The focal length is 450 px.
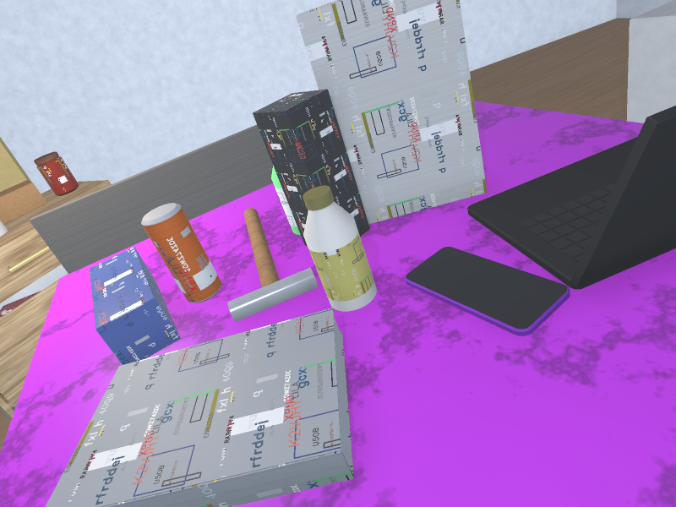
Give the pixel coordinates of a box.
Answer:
[309, 153]

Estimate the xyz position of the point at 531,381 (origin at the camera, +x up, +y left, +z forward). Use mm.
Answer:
(-103, -155, 359)

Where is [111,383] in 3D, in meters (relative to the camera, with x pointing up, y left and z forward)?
(-0.135, 0.235, 0.466)

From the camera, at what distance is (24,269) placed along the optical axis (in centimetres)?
118.1

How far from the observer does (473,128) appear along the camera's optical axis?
590mm

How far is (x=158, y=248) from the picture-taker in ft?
1.888

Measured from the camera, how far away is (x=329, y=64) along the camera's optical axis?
551mm

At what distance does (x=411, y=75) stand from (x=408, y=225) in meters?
0.195

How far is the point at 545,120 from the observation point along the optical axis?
0.796 meters

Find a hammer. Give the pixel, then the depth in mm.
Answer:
(268, 276), 573 mm

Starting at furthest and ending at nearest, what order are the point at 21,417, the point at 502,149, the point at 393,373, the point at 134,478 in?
the point at 502,149 > the point at 21,417 > the point at 393,373 > the point at 134,478

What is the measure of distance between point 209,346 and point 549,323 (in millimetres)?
333

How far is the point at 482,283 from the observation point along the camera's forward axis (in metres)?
0.464

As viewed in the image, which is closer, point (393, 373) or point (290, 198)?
point (393, 373)

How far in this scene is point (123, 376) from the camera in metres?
0.470

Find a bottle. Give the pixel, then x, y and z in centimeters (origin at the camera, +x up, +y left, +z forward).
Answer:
(337, 252), at (0.1, 0.0, 46.5)

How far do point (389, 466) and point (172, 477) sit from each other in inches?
6.51

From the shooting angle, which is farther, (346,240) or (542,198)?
(542,198)

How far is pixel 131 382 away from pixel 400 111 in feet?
1.468

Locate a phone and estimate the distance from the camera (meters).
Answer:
(489, 290), 0.452 meters

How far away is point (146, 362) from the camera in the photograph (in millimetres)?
478
